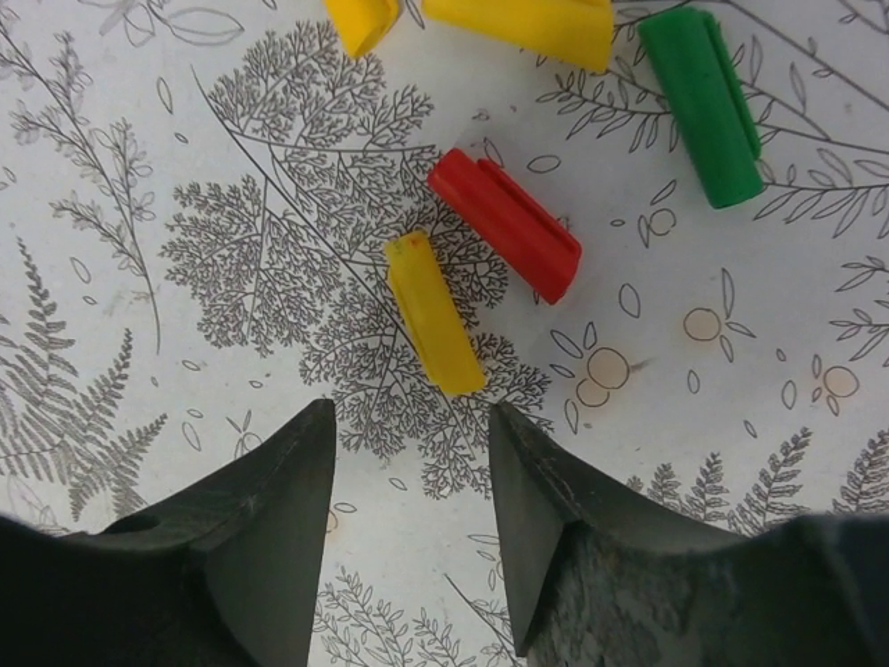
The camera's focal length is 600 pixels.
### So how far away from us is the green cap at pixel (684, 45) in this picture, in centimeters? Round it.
12 cm

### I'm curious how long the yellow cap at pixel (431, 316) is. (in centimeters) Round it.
4 cm

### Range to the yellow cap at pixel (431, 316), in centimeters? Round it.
15 cm

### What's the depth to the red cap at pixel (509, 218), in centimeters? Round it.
14 cm

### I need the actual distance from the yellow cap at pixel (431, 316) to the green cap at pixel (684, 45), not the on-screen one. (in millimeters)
78 mm

